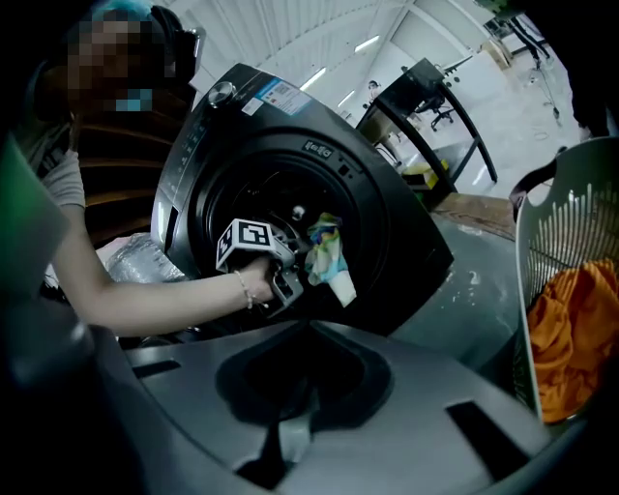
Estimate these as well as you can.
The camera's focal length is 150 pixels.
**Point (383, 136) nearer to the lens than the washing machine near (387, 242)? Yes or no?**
no

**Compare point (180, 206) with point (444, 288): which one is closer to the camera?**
point (180, 206)

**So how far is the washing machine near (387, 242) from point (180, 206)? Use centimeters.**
51.2

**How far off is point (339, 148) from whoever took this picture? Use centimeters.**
25.0

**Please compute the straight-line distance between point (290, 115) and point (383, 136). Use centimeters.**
92.4

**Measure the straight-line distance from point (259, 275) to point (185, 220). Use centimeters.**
26.8

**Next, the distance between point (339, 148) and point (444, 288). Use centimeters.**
49.5

